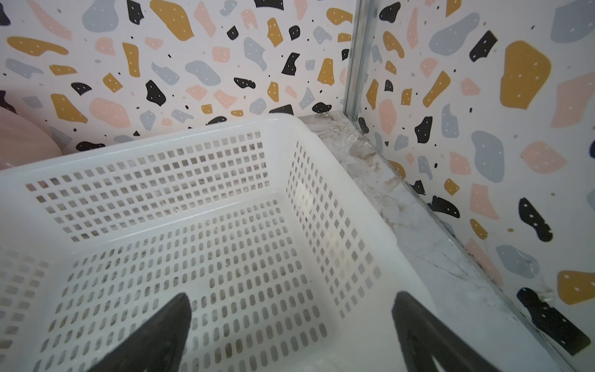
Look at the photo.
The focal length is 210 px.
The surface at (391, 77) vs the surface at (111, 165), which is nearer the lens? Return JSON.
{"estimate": "surface at (111, 165)"}

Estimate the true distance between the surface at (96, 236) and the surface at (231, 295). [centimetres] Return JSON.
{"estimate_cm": 18.4}

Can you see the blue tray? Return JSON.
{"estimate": false}

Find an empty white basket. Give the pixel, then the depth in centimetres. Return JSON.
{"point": [322, 151], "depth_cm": 20.9}

